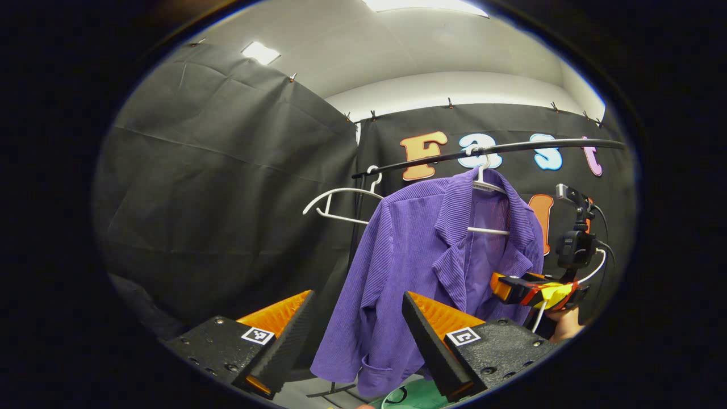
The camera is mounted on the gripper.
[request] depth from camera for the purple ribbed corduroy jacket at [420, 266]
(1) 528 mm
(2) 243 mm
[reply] 2
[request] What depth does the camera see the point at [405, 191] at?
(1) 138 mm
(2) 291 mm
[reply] 2
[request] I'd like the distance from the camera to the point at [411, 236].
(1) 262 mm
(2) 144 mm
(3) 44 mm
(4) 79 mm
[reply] 1
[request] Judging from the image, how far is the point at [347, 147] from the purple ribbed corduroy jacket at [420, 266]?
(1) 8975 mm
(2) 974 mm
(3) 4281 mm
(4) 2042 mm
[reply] 2
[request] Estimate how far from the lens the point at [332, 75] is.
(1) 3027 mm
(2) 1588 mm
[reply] 2
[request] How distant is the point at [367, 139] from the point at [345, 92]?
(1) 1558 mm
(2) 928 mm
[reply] 1
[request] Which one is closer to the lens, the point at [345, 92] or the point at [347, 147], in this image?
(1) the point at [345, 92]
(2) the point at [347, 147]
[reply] 2
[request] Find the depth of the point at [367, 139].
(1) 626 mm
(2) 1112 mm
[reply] 2
